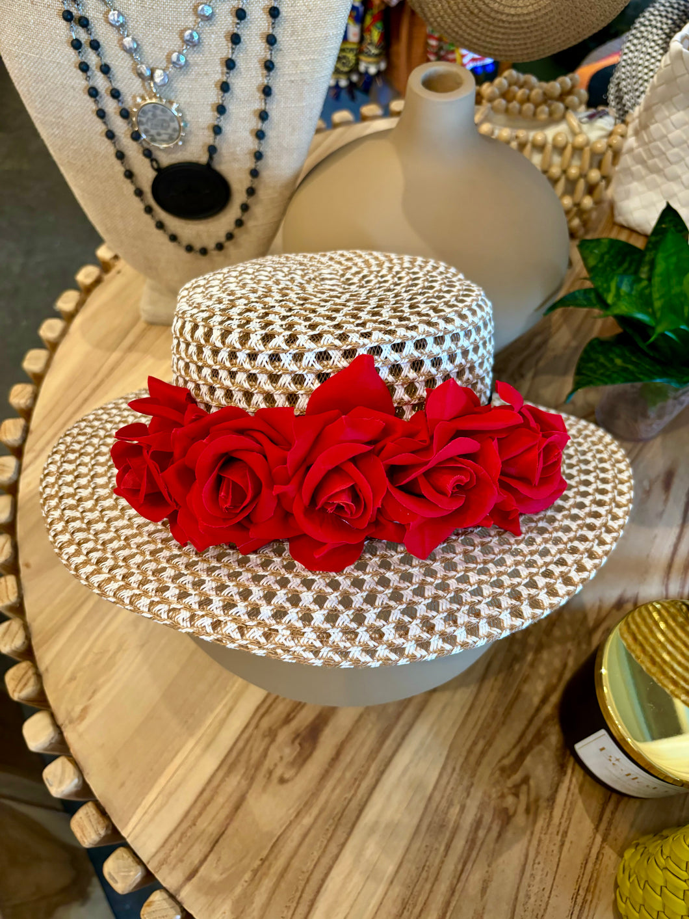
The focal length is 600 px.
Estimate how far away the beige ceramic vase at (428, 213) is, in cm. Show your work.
Edge pixels: (308, 173), (559, 287)
Physical span ≈ 22.7 cm
Span in pixels = √((559 - 308)² + (287 - 173)²) = 276 px
Distance from the camera = focal length · physical span / span in pixels = 600 · 22.7 / 276 = 49.3 cm
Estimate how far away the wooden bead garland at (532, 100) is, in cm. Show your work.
Edge pixels: (477, 93), (585, 103)
Physical span ≈ 12.2 cm
Span in pixels = √((585 - 477)² + (103 - 93)²) = 108 px
Distance from the camera = focal length · physical span / span in pixels = 600 · 12.2 / 108 = 67.8 cm
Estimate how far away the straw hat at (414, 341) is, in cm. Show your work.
Edge pixels: (44, 466), (630, 466)
Physical span ≈ 32.3 cm
Span in pixels = 630 - 44 = 586 px
Distance from the camera = focal length · physical span / span in pixels = 600 · 32.3 / 586 = 33.1 cm
